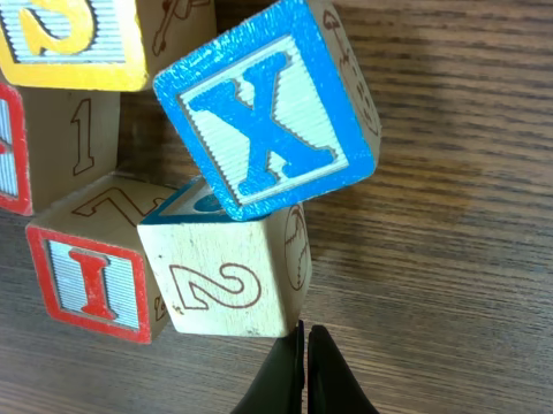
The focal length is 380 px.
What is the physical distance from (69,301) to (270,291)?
54mm

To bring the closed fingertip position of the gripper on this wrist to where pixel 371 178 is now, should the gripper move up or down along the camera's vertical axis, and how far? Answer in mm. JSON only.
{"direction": "up", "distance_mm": 42}

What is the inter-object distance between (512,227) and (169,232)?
3.17 inches

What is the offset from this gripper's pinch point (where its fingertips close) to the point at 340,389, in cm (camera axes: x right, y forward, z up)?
(0.3, -3.3, 0.4)

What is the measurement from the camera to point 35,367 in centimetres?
17.4

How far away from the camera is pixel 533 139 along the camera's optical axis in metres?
0.08

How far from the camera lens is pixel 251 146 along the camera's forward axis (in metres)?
0.06

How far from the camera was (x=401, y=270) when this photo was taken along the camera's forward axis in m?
0.10

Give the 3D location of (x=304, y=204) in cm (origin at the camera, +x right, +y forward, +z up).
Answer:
(0.8, 10.0, 0.1)

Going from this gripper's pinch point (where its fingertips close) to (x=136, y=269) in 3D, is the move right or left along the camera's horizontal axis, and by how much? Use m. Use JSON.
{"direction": "left", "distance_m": 0.038}

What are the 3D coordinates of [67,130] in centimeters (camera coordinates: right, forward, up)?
(-4.6, 8.6, 1.7)

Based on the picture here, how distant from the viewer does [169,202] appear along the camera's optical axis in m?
0.09

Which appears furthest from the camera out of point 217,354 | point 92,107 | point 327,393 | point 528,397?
point 217,354

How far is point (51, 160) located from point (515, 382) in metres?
0.14

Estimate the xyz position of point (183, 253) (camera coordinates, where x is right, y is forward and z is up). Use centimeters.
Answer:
(-1.9, 7.9, -1.0)

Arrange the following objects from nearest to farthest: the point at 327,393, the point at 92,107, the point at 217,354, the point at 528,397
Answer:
1. the point at 327,393
2. the point at 92,107
3. the point at 528,397
4. the point at 217,354

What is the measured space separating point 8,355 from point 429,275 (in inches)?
7.23

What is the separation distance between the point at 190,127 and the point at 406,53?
0.158 feet

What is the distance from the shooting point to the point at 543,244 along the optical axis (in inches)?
3.46

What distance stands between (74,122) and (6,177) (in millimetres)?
18

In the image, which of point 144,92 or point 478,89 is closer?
point 478,89

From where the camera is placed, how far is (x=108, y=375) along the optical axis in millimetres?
163

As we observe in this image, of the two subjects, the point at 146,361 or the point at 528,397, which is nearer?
the point at 528,397

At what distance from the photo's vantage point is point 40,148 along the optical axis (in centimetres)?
8.1

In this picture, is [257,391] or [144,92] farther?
[144,92]

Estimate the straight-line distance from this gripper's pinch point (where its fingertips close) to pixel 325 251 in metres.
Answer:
0.03

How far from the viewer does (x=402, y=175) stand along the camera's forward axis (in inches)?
3.53
